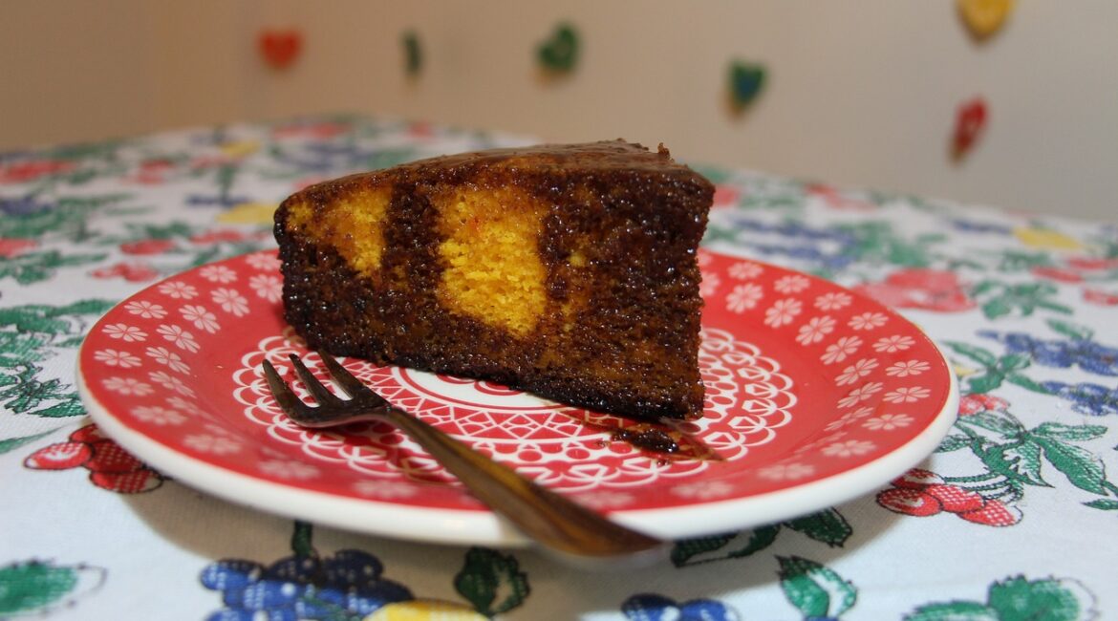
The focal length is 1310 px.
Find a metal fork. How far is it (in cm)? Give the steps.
Pixel: (468, 470)
Edges: (264, 363), (650, 561)
Apparent size = √((650 - 264)² + (561 - 363)²) = 434 px
Real size ≈ 7.9 cm
Distance = focal length × real size / apparent size = 1310 × 7.9 / 434 = 23.8 cm
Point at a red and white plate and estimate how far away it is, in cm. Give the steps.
Pixel: (735, 466)
Edges: (84, 398), (949, 418)
Apparent size = √((949 - 84)² + (418 - 398)²) = 865 px
Real size ≈ 19.1 cm
Distance = focal length × real size / apparent size = 1310 × 19.1 / 865 = 28.9 cm
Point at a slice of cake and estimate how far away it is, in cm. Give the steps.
Pixel: (510, 271)
Edges: (282, 251), (698, 289)
Apparent size = √((698 - 282)² + (289 - 251)²) = 418 px
Real size ≈ 10.4 cm
Distance = focal length × real size / apparent size = 1310 × 10.4 / 418 = 32.6 cm
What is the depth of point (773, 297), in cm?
38.2
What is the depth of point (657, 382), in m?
0.32
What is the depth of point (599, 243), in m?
0.32
